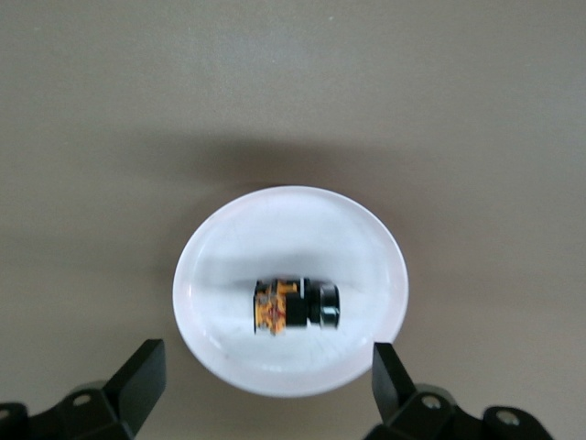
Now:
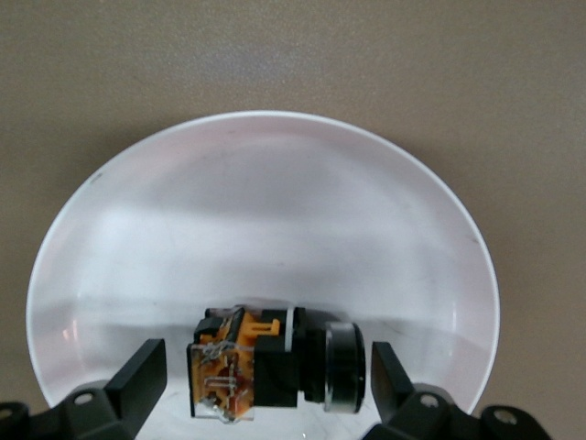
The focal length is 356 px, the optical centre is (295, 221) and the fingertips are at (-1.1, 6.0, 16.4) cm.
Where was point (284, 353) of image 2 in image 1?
[300, 299]
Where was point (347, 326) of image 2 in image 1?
[331, 287]
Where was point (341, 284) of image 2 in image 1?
[328, 265]
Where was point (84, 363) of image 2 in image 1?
[194, 309]
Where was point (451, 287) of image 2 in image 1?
[385, 265]
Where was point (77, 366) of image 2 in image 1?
[191, 311]
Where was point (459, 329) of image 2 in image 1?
[390, 286]
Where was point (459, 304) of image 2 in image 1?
[389, 273]
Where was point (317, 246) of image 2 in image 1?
[315, 246]
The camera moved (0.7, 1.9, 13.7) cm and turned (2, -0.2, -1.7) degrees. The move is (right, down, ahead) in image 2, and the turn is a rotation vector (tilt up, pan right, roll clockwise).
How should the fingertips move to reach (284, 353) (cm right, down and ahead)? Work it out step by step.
Same point in image 1: (300, 299)
Lens distortion: small
With the camera's turn undone = (300, 299) rotated by (-2, 0.2, 1.7) degrees = (299, 312)
Disparity in y = 312 - 353 = -41 px
Pixels from centre = 312 - 221 = 91 px
Depth = (focal length · move down - pixels from centre · move ahead) / disparity = (356 · 1.9 - 91 · 13.7) / (-41) = (676.4 - 1246.7) / (-41) = -570.3 / (-41) = 13.9 cm
Right of the camera = (x - centre x) · depth / focal length = (284 - 295) · 13.9 / 356 = -0.4 cm
Down from the camera = (y - centre y) · depth / focal length = (353 - 221) · 13.9 / 356 = 5.2 cm
Offset = (right, down, depth) - fingertips = (-0.4, 5.2, 13.9) - (-1.1, 6.0, 16.4) = (0.7, -0.8, -2.5) cm
Would the fingertips close on that exact spot? maybe
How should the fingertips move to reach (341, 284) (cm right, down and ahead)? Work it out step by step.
Same point in image 1: (328, 265)
Lens distortion: small
With the camera's turn undone = (328, 265) rotated by (-2, 0.2, 1.7) degrees = (328, 279)
Disparity in x = 328 - 341 = -13 px
Pixels from centre = 328 - 295 = 33 px
Depth = (focal length · move right - pixels from centre · move ahead) / disparity = (356 · 0.7 - 33 · 13.7) / (-13) = (249.2 - 452.1) / (-13) = -202.9 / (-13) = 15.6 cm
Right of the camera = (x - centre x) · depth / focal length = (341 - 295) · 15.6 / 356 = 2.0 cm
Down from the camera = (y - centre y) · depth / focal length = (284 - 221) · 15.6 / 356 = 2.8 cm
Offset = (right, down, depth) - fingertips = (2.0, 2.8, 15.6) - (-1.1, 6.0, 16.4) = (3.1, -3.2, -0.8) cm
Would the fingertips close on that exact spot? no
